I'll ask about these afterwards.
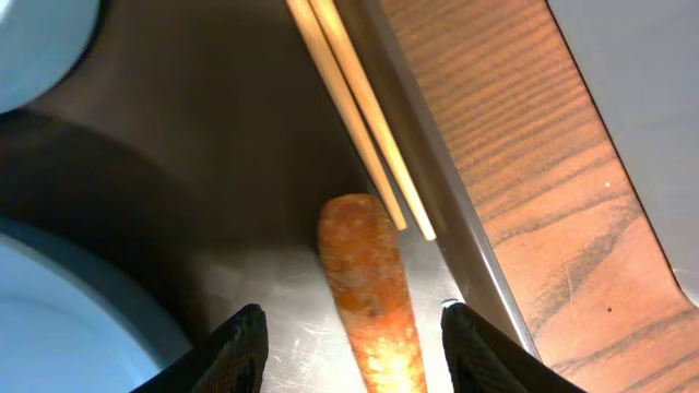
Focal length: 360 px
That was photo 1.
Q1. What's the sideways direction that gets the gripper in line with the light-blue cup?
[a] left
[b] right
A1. [a] left

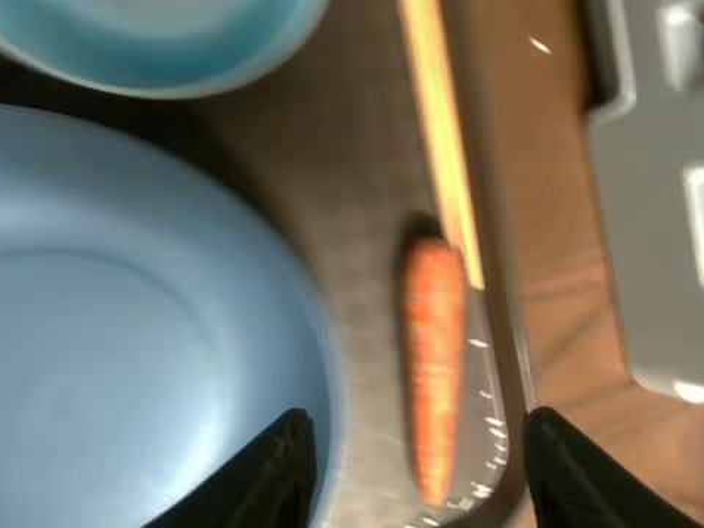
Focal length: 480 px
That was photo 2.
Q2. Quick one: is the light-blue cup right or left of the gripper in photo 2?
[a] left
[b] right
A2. [a] left

